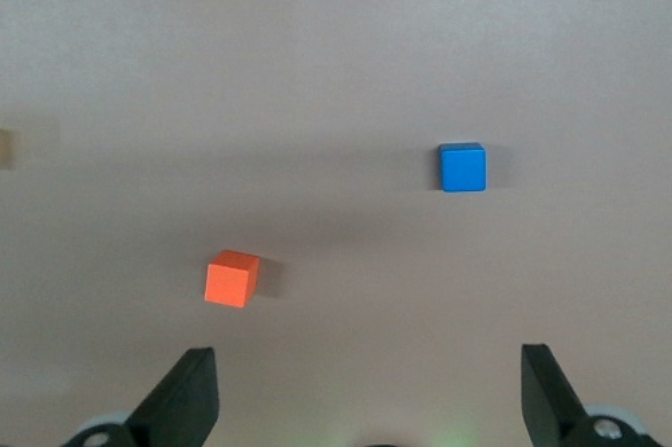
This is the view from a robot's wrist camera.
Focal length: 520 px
Operator: Left or right: which way must the jaws travel to line up with the blue block?
A: left
B: right
Robot: B
Operator: how much further forward from fingertips to the blue block
A: 0.431 m
B: 0.774 m
Robot: A
Operator: vertical offset of the blue block from the tool axis in the gripper's frame? Give it in m.
Robot: up: 0.016 m
